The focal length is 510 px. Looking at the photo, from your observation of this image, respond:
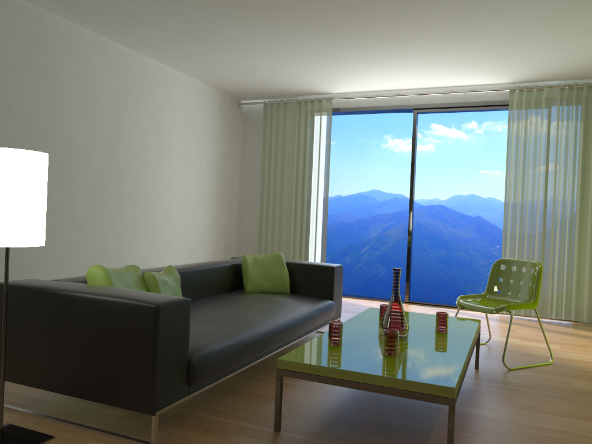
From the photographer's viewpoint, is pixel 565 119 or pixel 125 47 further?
pixel 565 119

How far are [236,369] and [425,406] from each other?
1069 millimetres

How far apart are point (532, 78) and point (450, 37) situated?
1.69 m

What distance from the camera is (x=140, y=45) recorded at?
5.04 meters

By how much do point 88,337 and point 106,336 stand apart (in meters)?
0.10

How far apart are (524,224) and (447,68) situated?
1.95 metres

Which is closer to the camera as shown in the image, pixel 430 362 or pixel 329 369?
pixel 329 369

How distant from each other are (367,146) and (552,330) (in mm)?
8091

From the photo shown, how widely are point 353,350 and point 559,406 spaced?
51.8 inches

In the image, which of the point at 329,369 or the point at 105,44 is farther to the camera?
the point at 105,44

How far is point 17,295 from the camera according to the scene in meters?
2.50

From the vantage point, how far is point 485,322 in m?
5.36

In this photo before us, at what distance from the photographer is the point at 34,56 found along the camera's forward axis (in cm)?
416

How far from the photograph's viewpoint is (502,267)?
5849mm

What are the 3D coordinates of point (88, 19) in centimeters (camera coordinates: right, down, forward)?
(-179, -174, 440)

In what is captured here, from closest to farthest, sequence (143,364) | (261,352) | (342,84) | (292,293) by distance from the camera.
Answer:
(143,364) → (261,352) → (292,293) → (342,84)

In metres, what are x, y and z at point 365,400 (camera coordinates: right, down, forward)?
(0.39, 1.01, 2.90)

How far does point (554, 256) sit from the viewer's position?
566 centimetres

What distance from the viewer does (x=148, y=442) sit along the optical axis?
2.22 m

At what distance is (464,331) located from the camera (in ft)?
10.5

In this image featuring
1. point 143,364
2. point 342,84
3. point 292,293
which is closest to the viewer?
point 143,364

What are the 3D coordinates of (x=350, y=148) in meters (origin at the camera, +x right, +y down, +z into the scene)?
(1.34, -1.79, 12.58)

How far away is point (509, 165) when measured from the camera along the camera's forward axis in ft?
19.2
